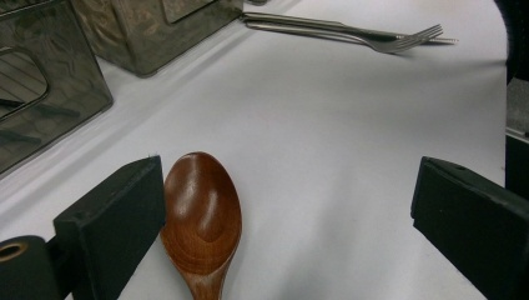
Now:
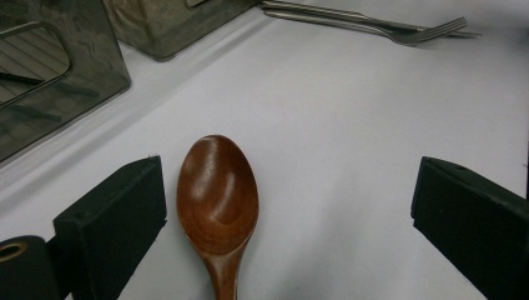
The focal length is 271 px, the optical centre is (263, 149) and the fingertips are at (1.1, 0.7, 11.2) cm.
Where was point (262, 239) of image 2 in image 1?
[246, 255]
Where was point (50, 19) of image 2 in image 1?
[25, 42]
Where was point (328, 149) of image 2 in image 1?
[313, 159]
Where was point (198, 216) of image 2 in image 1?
[182, 235]
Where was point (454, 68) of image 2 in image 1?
[433, 74]
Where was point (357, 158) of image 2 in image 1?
[342, 167]
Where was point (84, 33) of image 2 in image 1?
[62, 52]
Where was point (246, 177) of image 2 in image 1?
[228, 193]
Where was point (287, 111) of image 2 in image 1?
[270, 123]
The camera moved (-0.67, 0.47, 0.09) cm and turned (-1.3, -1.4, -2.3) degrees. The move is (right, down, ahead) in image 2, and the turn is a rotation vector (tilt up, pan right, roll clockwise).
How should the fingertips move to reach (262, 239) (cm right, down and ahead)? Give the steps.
Match in image 1: (246, 255)
Lens distortion: small, but the shift is too small to rely on once the turn is undone
Estimated depth: about 13.9 cm
Right of the camera = (x - centre x) * depth / focal length = (262 - 263) * 13.9 / 271 = -0.1 cm
Down from the camera = (y - centre y) * depth / focal length = (239 - 149) * 13.9 / 271 = 4.6 cm
From the fingertips = (right, down, depth) - fingertips = (-0.1, 4.6, 13.9) - (1.1, 0.7, 11.2) = (-1.2, 3.9, 2.7) cm
If I closed now, would that point be between the fingertips? no
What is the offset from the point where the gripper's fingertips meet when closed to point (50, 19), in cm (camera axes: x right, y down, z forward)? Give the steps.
Match in image 1: (25, 42)
Lens distortion: small
Without the rotation = (25, 42) rotated by (1.3, 1.4, 2.3) degrees = (39, 28)
Disparity in x = 39 - 50 = -11 px
Pixels from centre = 39 - 263 = -224 px
Depth = (focal length * move right - pixels from centre * move ahead) / disparity = (271 * (-0.67) - (-224) * 0.09) / (-11) = (-181.57 - (-20.16)) / (-11) = -161.41 / (-11) = 14.7 cm
Right of the camera: about -11.7 cm
Down from the camera: about -7.1 cm
From the fingertips = (right, down, depth) - fingertips = (-11.7, -7.1, 14.7) - (1.1, 0.7, 11.2) = (-12.8, -7.8, 3.5) cm
If I closed now, would that point be between the fingertips? no
